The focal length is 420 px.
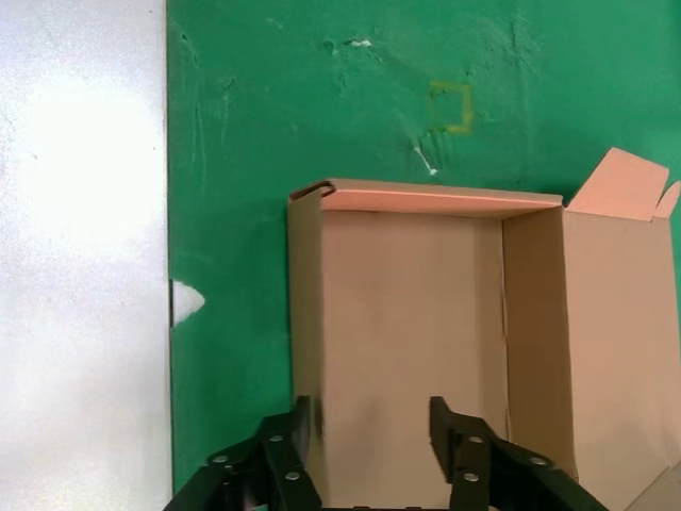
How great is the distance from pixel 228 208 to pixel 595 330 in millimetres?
266

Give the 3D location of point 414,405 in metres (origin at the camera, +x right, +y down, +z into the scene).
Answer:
(0.049, 0.100, 0.282)

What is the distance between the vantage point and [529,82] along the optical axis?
0.340 metres

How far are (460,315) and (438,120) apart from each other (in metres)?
0.141

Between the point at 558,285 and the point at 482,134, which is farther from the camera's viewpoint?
the point at 482,134

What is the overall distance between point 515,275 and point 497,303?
26 millimetres

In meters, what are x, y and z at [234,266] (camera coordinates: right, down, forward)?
(-0.061, 0.005, 0.235)

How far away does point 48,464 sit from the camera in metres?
0.197

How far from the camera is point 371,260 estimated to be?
272 mm

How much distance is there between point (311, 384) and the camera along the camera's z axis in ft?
0.649

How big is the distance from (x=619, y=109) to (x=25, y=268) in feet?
1.569

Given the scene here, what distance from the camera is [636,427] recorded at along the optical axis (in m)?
0.324

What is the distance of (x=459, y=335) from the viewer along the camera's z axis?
301 mm

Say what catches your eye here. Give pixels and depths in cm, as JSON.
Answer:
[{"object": "box", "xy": [410, 308], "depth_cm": 28.3}]

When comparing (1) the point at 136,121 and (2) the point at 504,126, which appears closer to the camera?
(1) the point at 136,121

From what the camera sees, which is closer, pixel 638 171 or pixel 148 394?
pixel 148 394

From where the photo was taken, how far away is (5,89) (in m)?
0.194

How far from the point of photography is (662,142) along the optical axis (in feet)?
1.366
